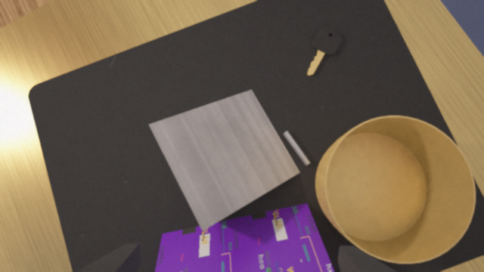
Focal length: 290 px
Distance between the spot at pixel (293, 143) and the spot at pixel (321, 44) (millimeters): 100
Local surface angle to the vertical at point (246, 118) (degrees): 60
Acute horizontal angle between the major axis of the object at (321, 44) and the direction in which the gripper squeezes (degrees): 61
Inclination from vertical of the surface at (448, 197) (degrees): 4
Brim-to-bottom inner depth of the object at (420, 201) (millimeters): 51
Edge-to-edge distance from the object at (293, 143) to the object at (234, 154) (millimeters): 5
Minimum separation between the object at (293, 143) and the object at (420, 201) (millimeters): 8
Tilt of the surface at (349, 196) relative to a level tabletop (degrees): 0
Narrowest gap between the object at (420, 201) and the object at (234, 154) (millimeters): 14
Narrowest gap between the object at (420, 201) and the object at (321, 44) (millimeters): 65
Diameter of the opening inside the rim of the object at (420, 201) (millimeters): 100
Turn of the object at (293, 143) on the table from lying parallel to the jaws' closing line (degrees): 55
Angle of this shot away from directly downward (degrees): 9
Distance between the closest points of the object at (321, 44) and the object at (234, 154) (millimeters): 53
